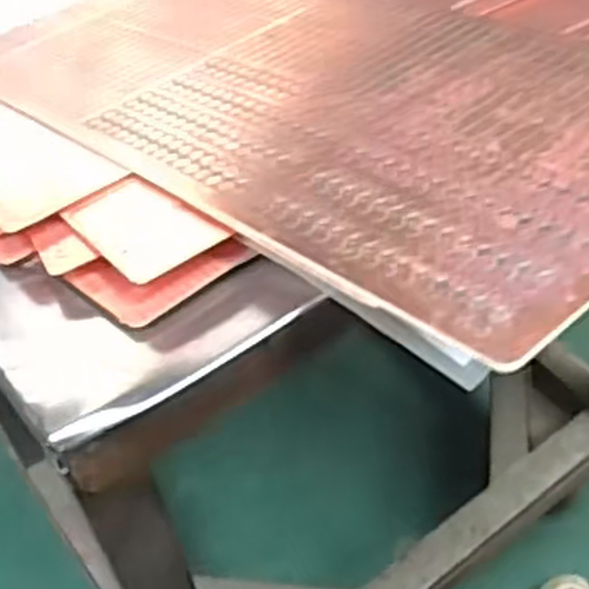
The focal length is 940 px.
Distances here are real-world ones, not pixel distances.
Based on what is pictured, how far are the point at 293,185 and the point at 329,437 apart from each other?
0.668 meters

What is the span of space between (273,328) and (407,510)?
0.721 metres

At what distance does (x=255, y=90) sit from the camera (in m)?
0.599

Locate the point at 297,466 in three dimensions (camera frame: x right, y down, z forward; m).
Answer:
(0.005, 0.202, 1.117)

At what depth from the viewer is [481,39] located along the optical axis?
1.911ft

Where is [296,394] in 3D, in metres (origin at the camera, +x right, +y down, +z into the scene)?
(0.003, 0.119, 1.127)

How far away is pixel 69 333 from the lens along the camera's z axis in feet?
1.714

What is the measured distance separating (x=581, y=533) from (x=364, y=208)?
75.7 cm

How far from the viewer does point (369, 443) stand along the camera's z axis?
1128 mm

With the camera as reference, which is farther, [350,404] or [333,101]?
[350,404]

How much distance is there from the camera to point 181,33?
2.348 ft

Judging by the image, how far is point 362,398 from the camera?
3.722 ft

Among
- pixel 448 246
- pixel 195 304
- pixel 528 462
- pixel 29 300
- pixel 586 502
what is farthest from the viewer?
pixel 586 502

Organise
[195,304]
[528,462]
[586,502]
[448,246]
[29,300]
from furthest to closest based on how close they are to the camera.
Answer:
[586,502]
[528,462]
[29,300]
[195,304]
[448,246]

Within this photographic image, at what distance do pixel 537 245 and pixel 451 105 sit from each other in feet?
0.457

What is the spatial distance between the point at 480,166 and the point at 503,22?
0.173 meters

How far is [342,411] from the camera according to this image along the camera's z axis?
112.8cm

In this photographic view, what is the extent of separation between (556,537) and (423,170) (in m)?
0.746

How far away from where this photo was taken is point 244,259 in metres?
0.497

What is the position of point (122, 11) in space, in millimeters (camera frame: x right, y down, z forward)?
(-143, -236, 787)

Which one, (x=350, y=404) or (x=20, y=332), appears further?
(x=350, y=404)

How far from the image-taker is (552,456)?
96.0 centimetres

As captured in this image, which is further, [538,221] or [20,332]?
[20,332]
